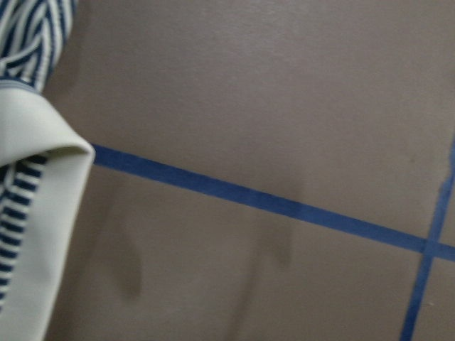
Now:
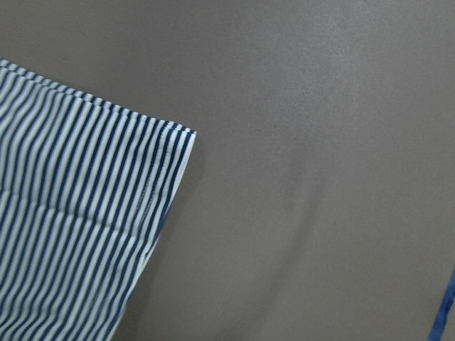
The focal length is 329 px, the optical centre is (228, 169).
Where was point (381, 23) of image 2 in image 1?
out of view
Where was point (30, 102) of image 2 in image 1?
out of view
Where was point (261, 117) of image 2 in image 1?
out of view
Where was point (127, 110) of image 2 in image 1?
out of view
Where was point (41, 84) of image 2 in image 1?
out of view
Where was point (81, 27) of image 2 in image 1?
out of view
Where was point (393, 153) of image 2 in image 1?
out of view
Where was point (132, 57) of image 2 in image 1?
out of view
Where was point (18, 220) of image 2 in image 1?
out of view
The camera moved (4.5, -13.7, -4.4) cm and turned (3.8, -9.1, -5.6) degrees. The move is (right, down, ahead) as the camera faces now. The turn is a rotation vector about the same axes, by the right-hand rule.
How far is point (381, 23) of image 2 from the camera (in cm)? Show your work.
Match in image 1: out of view, so can't triangulate
Depth by eye ≈ 25.2 cm
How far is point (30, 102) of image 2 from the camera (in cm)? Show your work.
Match in image 1: out of view, so can't triangulate
Depth by eye ≈ 21.8 cm
